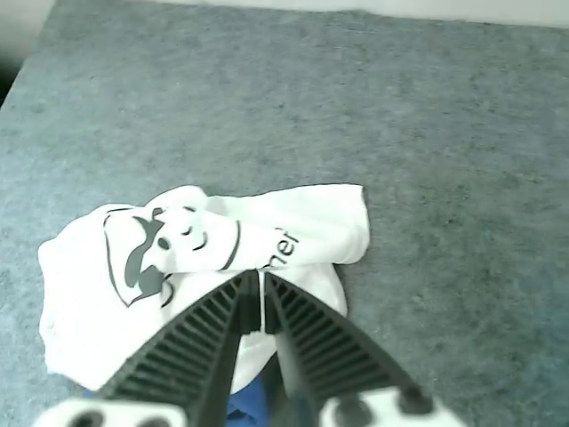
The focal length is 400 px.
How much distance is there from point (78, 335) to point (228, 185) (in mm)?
168

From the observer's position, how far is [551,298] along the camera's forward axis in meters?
0.307

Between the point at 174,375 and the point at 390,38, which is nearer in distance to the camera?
the point at 174,375

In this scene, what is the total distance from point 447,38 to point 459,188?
15.3cm

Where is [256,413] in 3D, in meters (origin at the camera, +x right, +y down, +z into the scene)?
(-0.012, 0.126, 0.252)

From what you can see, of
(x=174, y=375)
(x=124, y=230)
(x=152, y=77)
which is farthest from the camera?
(x=152, y=77)

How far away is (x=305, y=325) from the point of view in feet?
0.342

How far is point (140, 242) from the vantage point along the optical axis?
29.6cm

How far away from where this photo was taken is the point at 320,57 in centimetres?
39.9

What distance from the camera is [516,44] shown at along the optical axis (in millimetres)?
373

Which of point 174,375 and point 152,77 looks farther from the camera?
point 152,77

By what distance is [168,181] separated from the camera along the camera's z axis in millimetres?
377

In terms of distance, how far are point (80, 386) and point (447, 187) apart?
34.4cm

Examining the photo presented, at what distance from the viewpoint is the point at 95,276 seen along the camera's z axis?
296 millimetres

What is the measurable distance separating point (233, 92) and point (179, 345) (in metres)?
0.339

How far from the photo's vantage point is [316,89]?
1.270 feet

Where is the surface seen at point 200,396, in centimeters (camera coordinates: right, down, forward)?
(-1.5, 3.7, 8.0)
